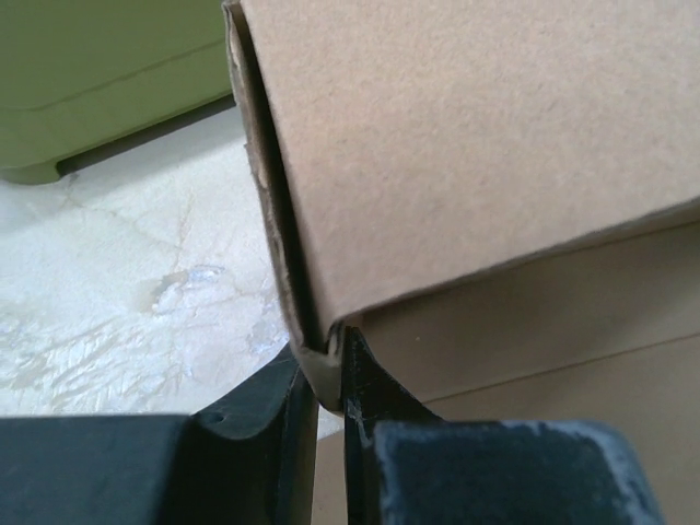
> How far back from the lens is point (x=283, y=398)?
~8.4 cm.
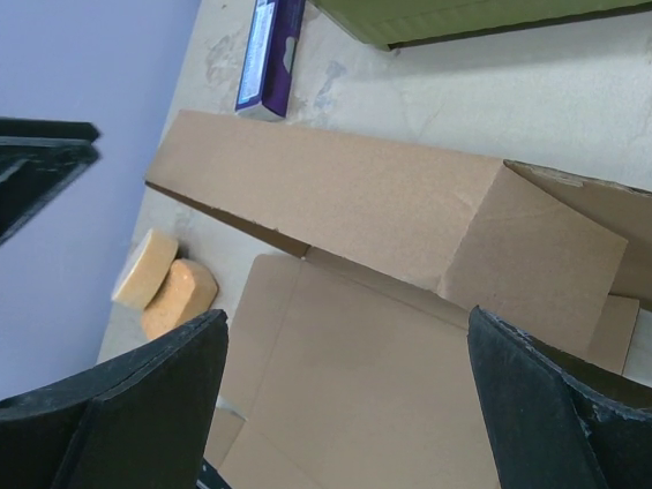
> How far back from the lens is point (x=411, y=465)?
~34.5 cm.
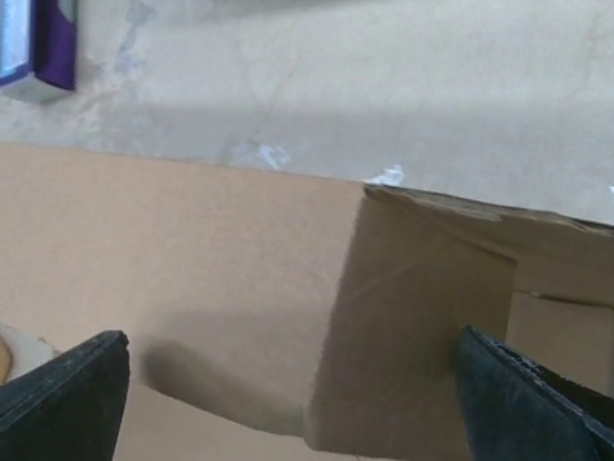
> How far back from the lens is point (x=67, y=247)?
~17.7 cm.
